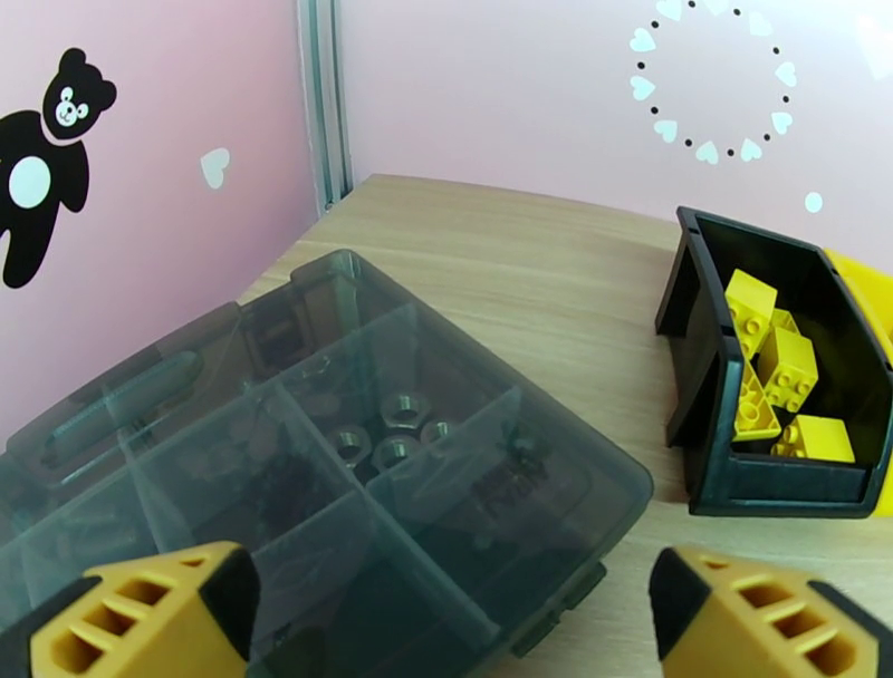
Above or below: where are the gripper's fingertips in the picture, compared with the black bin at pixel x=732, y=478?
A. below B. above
A
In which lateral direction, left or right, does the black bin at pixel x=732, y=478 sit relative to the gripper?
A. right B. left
A
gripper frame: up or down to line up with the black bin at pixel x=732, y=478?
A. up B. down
B
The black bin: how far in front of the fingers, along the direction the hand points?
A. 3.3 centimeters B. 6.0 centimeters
B
